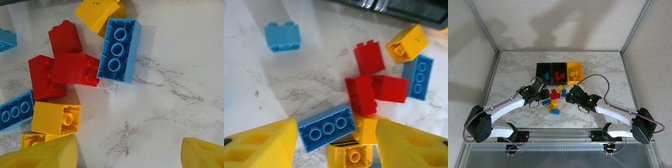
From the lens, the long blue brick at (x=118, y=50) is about 19.8 cm away.
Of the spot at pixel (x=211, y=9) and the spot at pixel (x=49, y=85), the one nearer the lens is the spot at pixel (x=211, y=9).
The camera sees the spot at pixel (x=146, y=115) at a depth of 19.6 cm.
